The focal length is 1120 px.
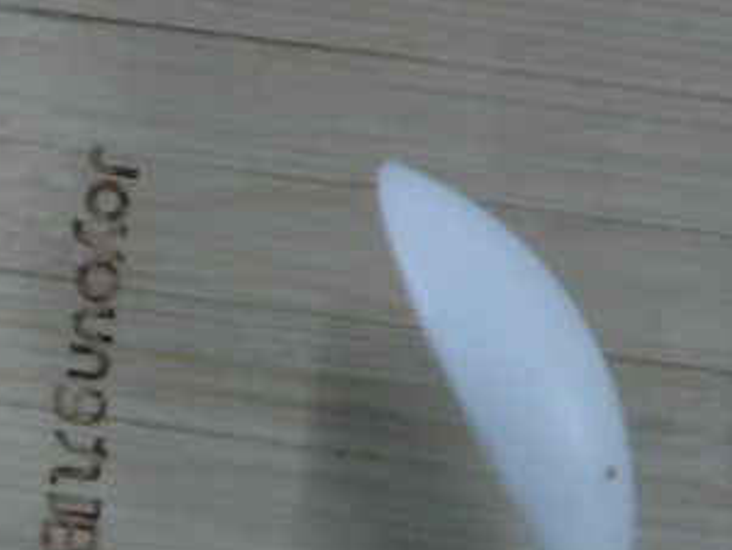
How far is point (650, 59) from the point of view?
0.18 metres

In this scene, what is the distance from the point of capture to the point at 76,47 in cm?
19.6

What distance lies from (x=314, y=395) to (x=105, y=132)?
0.06 meters

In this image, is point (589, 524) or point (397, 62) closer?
point (589, 524)

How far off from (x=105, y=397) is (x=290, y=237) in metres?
0.04

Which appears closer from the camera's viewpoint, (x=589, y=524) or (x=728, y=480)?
(x=589, y=524)

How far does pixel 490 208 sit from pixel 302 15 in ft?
0.15

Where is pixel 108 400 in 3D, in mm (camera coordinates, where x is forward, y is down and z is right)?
(203, 21, -44)

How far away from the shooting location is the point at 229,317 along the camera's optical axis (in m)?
0.20

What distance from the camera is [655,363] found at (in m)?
0.19

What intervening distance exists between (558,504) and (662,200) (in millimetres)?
59

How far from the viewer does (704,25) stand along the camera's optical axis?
0.18m

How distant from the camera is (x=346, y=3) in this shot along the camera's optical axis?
18.9 cm

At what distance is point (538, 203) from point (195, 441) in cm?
7.2

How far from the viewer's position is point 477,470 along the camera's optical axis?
7.69 inches

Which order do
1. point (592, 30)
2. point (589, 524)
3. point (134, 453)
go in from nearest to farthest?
1. point (589, 524)
2. point (592, 30)
3. point (134, 453)

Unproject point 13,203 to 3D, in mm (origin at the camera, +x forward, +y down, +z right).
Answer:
(201, -13, -61)

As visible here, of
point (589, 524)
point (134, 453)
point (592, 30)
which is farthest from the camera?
point (134, 453)

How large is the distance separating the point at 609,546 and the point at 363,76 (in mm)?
86

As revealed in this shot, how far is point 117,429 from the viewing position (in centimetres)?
20.4

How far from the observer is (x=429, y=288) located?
0.537 feet

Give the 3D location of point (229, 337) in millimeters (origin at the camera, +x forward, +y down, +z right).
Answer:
(199, 10, -23)
